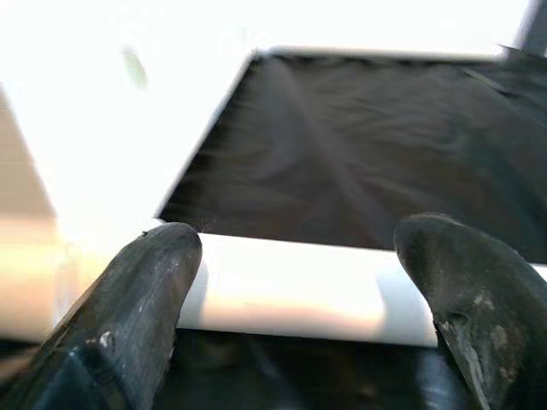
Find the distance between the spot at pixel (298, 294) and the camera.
11.4cm

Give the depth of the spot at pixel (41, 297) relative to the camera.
10.5cm

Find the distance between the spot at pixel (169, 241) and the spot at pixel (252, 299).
4.5cm

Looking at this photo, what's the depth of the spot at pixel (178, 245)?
8.3cm

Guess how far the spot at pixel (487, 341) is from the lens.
6.4cm

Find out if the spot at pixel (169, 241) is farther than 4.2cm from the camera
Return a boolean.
true

